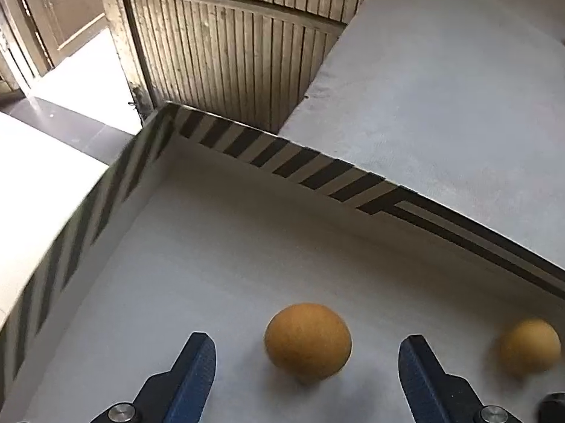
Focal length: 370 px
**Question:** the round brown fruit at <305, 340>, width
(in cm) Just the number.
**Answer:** 2.8

